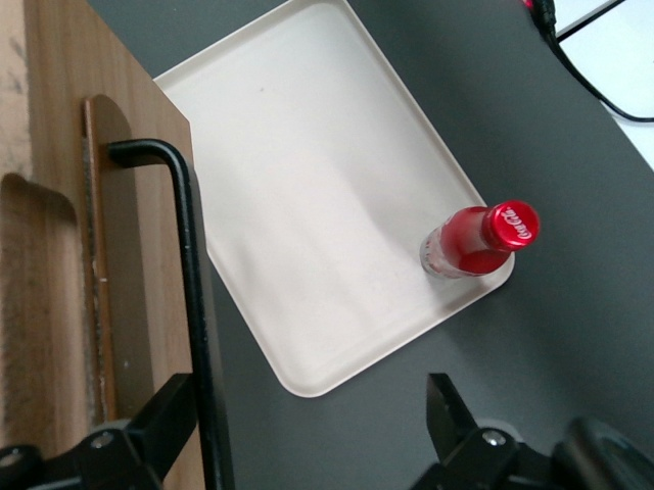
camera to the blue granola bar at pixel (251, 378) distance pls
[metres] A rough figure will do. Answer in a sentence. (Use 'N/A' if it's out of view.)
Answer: N/A
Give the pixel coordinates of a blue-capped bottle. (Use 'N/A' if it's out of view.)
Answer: N/A
